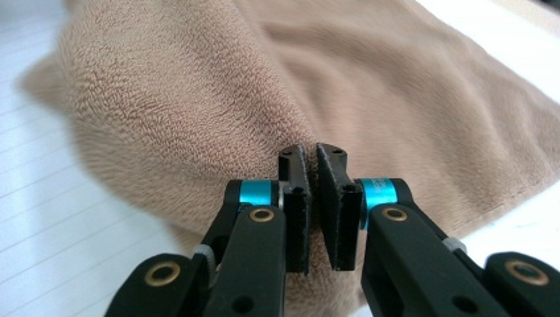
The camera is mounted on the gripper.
more remote of point (443, 190) and point (101, 288):
Point (443, 190).
camera range gap point (349, 73) over point (153, 32):
3 inches.
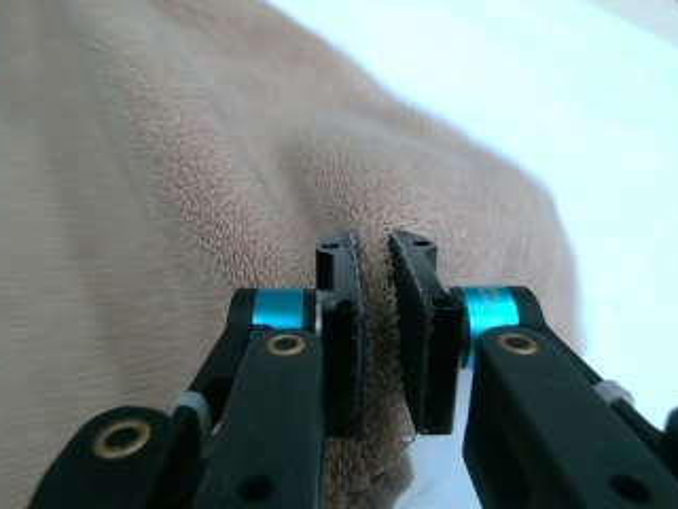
more remote of point (621, 255) and point (458, 325):
Point (621, 255).
camera range gap point (524, 115) over point (70, 295):
2 inches.
